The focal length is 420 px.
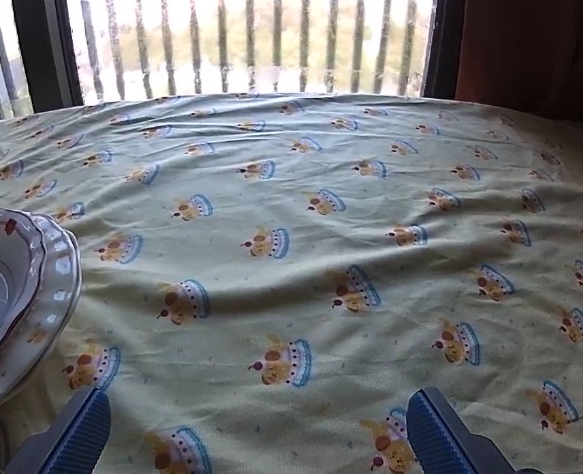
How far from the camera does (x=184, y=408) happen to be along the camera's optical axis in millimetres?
213

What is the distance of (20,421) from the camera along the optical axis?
19.0 cm

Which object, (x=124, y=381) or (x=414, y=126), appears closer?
(x=124, y=381)

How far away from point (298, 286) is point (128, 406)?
0.454 ft

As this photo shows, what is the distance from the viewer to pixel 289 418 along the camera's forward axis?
0.212 m

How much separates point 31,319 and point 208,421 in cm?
11.6

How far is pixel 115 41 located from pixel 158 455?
77.1cm

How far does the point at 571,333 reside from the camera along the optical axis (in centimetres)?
26.8

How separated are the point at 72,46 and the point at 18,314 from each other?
0.703 m

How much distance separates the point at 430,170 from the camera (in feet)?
1.460

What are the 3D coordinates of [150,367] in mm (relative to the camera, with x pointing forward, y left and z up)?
(232, 84, -77)

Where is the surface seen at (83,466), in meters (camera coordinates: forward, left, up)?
(0.083, 0.051, -0.056)

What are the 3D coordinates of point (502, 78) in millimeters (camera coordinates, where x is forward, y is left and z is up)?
(626, -366, 279)

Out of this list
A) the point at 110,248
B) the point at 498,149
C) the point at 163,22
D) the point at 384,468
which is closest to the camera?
the point at 384,468

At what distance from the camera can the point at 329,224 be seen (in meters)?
0.351

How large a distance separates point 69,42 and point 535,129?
849 millimetres

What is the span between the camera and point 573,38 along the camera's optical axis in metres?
0.514

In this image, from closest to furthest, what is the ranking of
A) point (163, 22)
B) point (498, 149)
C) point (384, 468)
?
point (384, 468), point (498, 149), point (163, 22)

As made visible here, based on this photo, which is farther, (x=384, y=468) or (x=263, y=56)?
(x=263, y=56)

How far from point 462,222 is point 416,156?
12.8cm

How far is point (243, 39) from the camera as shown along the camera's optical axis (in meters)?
0.744

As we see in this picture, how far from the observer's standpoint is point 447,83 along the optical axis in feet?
2.505
